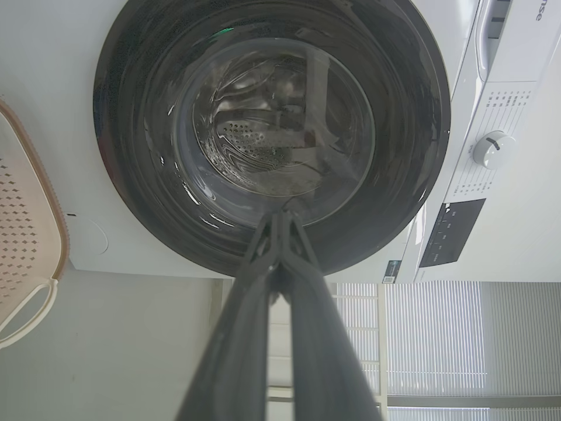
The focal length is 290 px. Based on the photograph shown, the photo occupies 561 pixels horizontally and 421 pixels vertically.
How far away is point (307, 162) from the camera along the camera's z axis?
19.12 inches

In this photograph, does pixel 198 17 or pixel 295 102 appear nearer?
pixel 198 17

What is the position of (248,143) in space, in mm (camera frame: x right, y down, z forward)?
(-55, -114, 485)

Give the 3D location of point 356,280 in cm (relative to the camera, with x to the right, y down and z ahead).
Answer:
(15.1, 14.0, 57.5)

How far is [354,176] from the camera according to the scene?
0.455m

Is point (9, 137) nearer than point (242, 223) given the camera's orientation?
Yes

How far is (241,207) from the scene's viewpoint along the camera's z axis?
0.534m

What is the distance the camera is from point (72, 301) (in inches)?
24.64

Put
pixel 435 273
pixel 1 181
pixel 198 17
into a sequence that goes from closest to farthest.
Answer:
pixel 198 17
pixel 1 181
pixel 435 273

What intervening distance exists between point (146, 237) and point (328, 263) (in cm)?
34.6

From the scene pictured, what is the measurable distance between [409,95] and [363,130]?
3.31 inches

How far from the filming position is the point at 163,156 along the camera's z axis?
0.431 meters

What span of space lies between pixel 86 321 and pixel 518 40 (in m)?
0.952

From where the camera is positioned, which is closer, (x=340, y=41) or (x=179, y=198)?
(x=340, y=41)

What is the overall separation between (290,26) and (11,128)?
385mm

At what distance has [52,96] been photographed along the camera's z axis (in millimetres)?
412

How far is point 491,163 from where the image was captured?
42.7 centimetres

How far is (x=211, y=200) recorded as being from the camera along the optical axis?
1.656 feet

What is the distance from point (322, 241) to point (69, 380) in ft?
2.220

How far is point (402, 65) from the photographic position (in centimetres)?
33.6

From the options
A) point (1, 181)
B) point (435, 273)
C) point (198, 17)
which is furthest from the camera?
point (435, 273)

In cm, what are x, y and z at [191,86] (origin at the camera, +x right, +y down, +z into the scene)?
(-12.9, -18.0, 40.9)

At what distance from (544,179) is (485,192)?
4.09 inches
